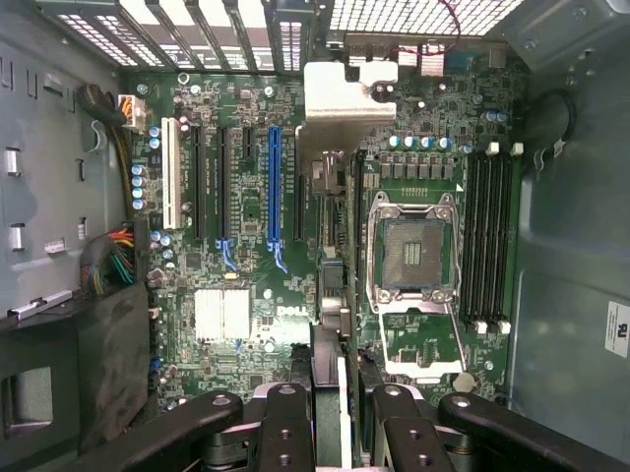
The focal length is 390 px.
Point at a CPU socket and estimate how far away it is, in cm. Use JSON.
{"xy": [413, 250], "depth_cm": 32.6}
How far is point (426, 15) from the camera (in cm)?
24.7
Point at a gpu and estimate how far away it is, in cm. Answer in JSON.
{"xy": [330, 388], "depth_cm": 12.2}
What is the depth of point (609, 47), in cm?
21.7
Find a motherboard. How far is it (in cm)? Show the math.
Position in the image: (247, 295)
Edges: (152, 242), (516, 227)
Apparent size = sqrt((516 - 152)^2 + (242 - 227)^2) = 364 px
Actual size ≈ 30.4 cm
Distance = focal length * actual size / apparent size = 390 * 30.4 / 364 = 32.6 cm
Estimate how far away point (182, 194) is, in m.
0.315
